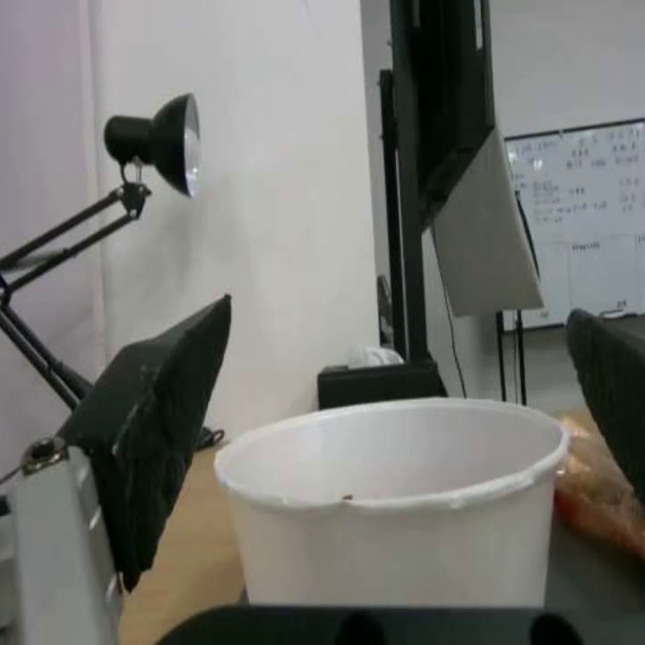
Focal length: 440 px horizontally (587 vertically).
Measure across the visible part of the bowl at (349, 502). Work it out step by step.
True span ≈ 18.1 cm
Opposite edges: (233, 502), (552, 502)
Apparent span = 552 − 233 = 319 px
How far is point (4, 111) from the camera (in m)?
0.819
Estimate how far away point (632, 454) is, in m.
0.104
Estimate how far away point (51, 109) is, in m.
0.821
